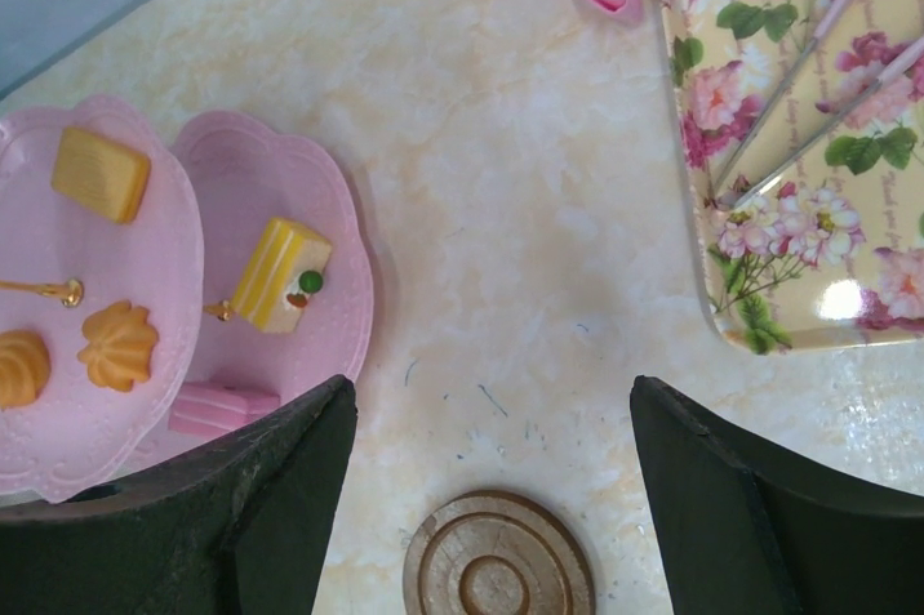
If the robot grabbed at the view's centre and missed the yellow snack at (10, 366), which way should the next attempt move, right or left? Format: JSON
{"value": "left"}
Assuming grippers parked at each side edge of the image and the closer one picks things up, will the right gripper pick up the yellow snack? Format: JSON
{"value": "no"}
